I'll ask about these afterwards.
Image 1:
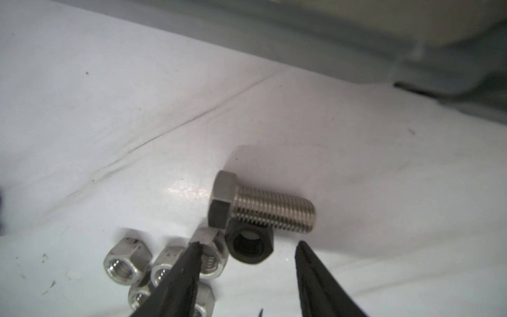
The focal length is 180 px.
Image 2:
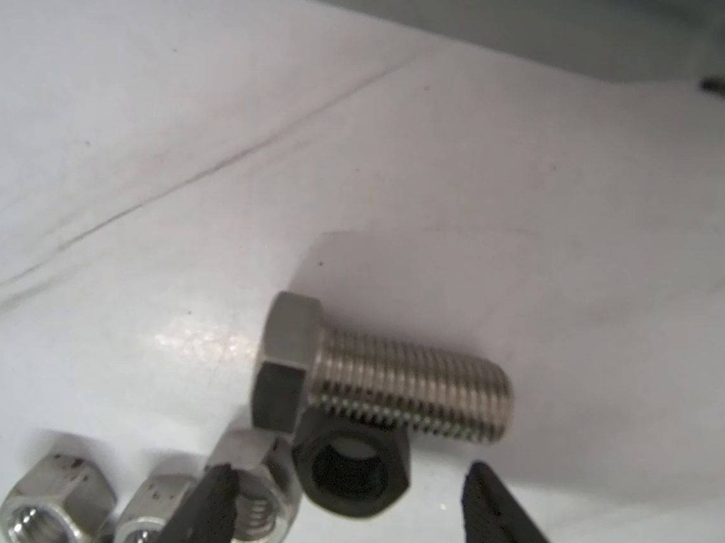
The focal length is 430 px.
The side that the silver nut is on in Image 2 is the left.
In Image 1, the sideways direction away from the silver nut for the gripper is right.
